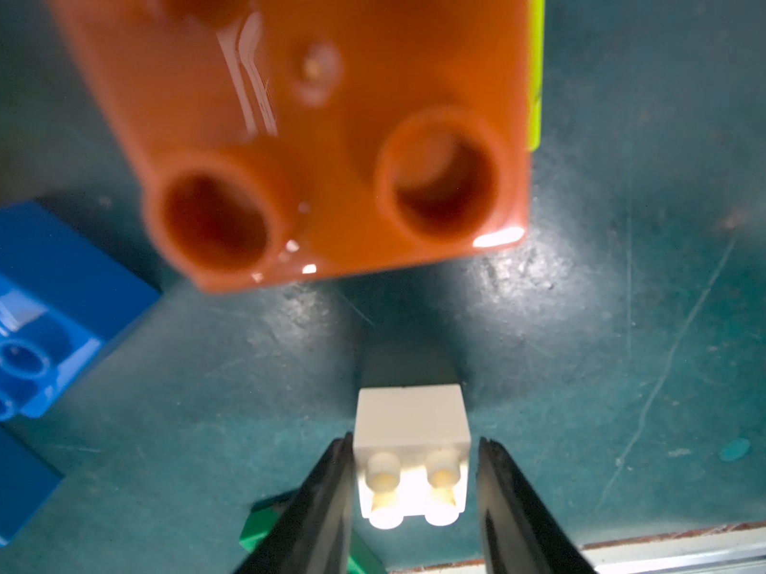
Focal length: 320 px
> Please tell me how far I should go up or down in the end effector's frame to center on the blue brick @ (50, 297).
0.057 meters up.
> What's the camera depth reading for the blue brick @ (50, 297)?
0.063 meters.
> How far laterally do the gripper fingers have to travel to be aligned with the blue brick @ (50, 297)?
0.072 meters to the left.
